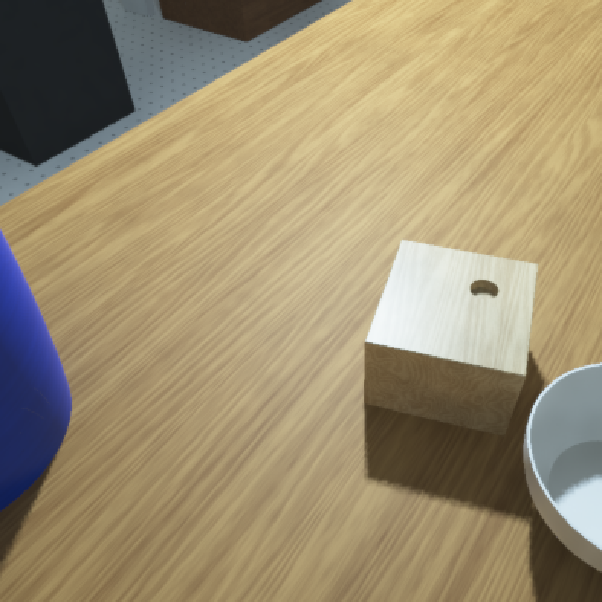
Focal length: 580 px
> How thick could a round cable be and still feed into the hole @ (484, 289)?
1.4 centimetres.
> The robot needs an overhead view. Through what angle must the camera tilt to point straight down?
45°.
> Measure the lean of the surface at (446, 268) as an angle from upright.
90°.
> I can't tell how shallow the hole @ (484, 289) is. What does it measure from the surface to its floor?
0.6 centimetres.
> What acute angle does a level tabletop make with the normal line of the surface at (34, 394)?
5°.
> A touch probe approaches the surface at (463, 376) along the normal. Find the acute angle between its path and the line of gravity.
90°.
